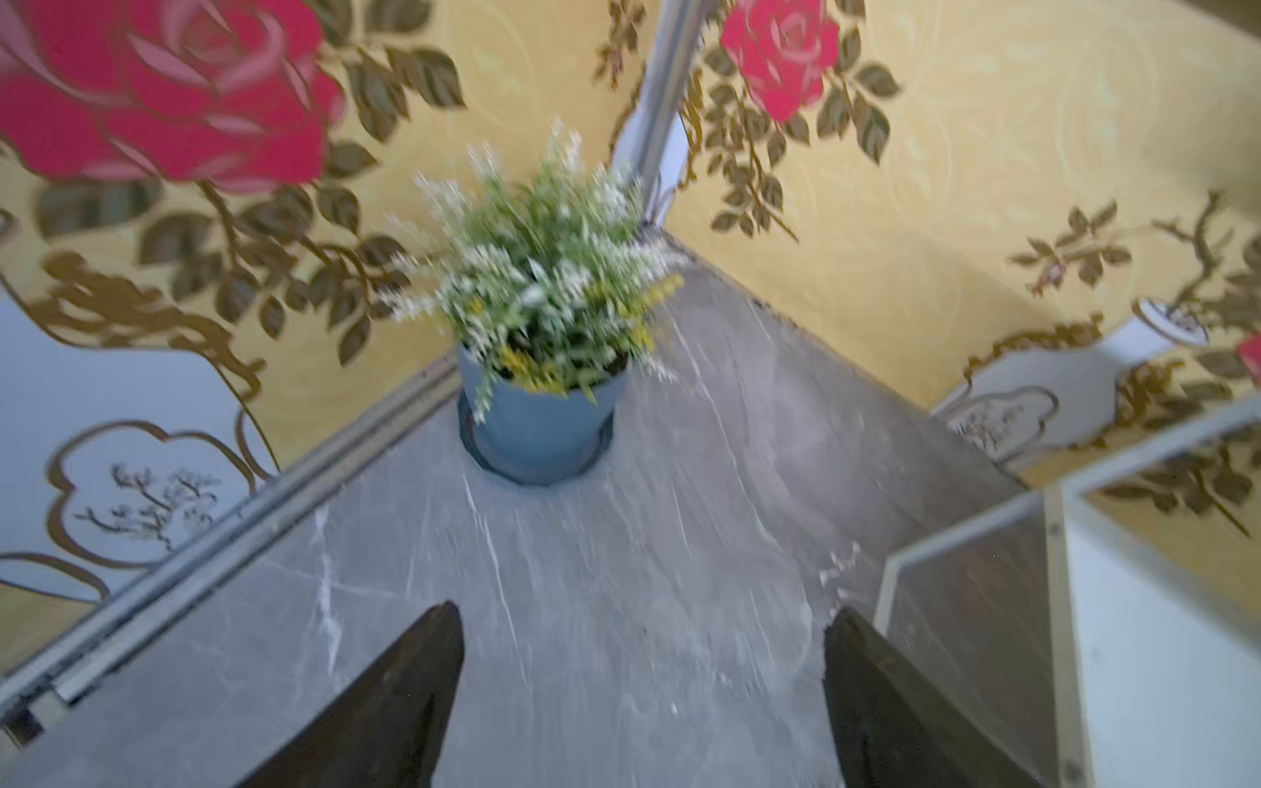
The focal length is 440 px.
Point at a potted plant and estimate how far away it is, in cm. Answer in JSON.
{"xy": [553, 280], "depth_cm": 24.0}
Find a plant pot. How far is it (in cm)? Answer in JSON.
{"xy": [545, 436], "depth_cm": 30.9}
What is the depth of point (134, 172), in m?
0.19
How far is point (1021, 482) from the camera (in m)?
0.53
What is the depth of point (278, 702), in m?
0.25
